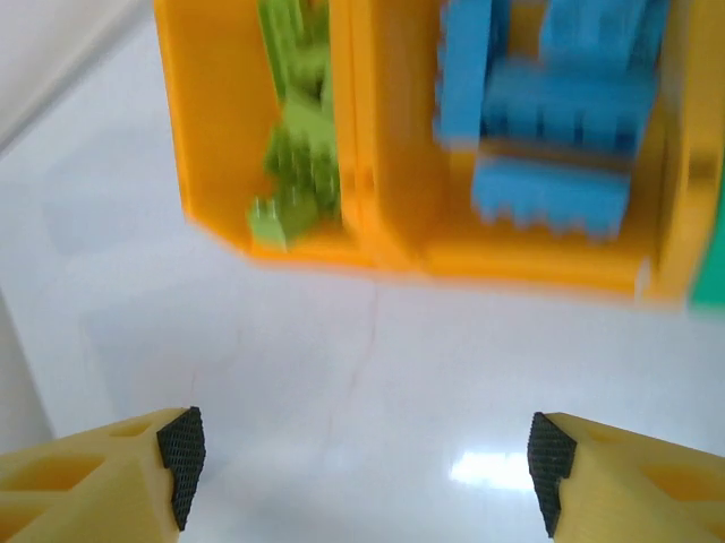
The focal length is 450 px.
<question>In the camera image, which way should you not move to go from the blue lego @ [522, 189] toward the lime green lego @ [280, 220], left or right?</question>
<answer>right</answer>
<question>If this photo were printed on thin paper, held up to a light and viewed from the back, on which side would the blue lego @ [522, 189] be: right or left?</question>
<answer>left</answer>
